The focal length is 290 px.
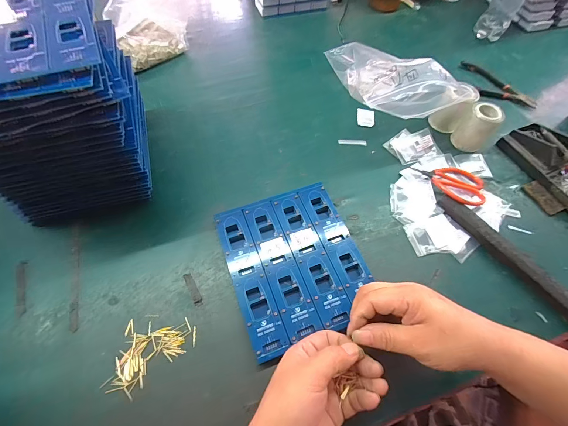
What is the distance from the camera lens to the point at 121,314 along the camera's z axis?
33.8 cm

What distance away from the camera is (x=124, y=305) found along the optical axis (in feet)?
1.127

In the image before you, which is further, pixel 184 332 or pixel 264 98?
pixel 264 98

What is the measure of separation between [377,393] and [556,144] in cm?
45.9

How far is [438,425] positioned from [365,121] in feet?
1.553

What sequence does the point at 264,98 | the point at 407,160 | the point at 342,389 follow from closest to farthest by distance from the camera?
the point at 342,389
the point at 407,160
the point at 264,98

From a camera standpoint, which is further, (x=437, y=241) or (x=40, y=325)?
(x=437, y=241)

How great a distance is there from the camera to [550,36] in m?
0.687

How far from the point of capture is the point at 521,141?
0.466 metres

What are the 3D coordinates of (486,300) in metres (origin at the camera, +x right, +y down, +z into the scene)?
(0.256, 0.110, 0.365)

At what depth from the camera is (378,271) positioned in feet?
1.241

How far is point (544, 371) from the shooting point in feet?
0.761

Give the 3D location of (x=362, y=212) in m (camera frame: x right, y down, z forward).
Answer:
(0.114, -0.001, 0.417)

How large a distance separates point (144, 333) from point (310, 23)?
70.8 cm

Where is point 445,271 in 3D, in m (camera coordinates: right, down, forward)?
(0.211, 0.077, 0.378)

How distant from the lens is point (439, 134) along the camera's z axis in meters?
0.497

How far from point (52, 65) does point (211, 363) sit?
1.060 ft

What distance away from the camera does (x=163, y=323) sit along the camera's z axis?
33.5 centimetres

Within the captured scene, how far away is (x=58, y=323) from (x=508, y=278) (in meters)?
0.550

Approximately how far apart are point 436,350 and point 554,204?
1.164 ft

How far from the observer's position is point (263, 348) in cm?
31.4

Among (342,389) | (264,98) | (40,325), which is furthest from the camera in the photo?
(264,98)

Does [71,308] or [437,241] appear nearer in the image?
[71,308]
